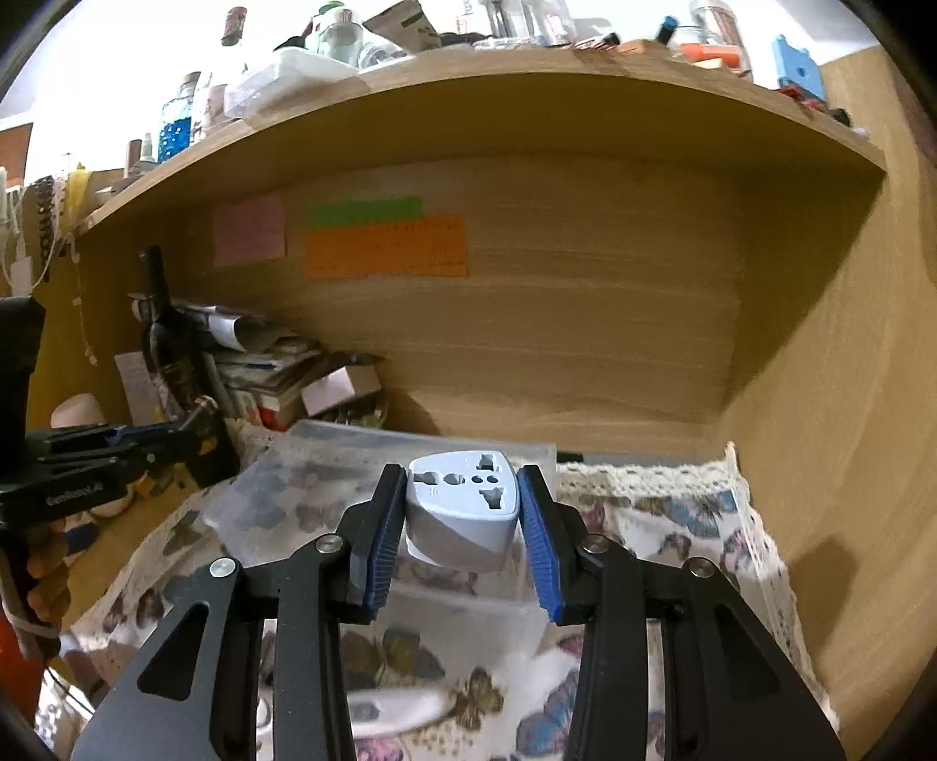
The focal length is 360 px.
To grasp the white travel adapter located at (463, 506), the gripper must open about 3 cm.
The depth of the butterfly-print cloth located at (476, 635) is 21 cm.
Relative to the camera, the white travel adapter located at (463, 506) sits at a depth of 11 cm.
